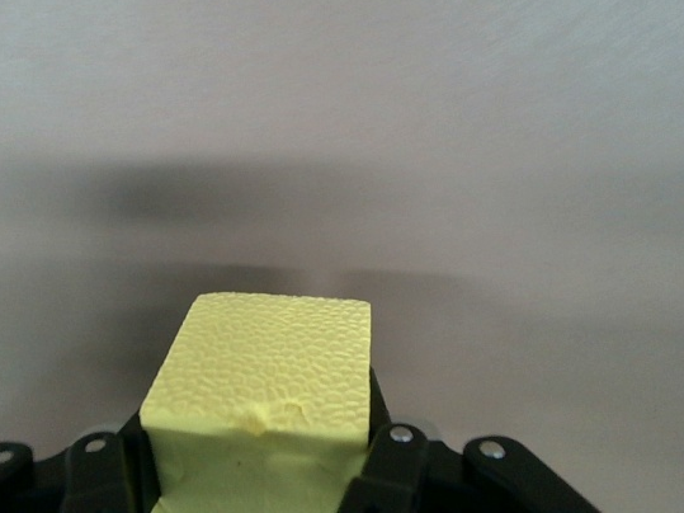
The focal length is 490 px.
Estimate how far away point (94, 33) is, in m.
0.232
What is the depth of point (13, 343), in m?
0.283
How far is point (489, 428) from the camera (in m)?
0.245
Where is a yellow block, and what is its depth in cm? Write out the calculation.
Position in the image: (255, 412)
Opposite edges: (144, 403), (368, 403)
Apparent size = 368 - 144 = 224 px
Real size: about 5.6 cm
Depth = focal length * real size / apparent size = 490 * 5.6 / 224 = 12.2 cm
